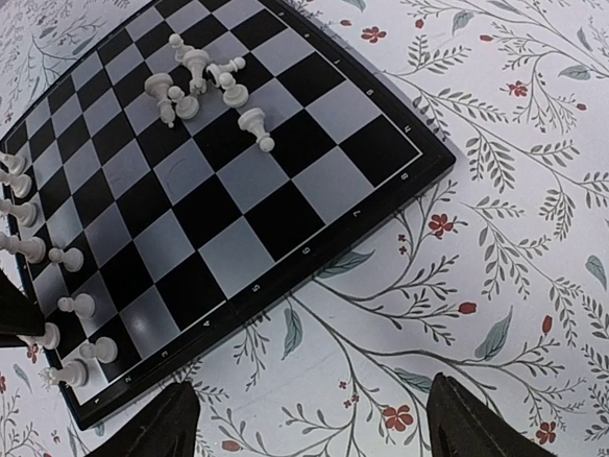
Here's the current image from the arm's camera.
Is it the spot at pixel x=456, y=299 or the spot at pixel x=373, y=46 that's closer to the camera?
The spot at pixel x=456, y=299.
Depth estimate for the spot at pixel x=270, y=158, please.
19.3 cm.
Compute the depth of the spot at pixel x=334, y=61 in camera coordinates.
20.2 cm.
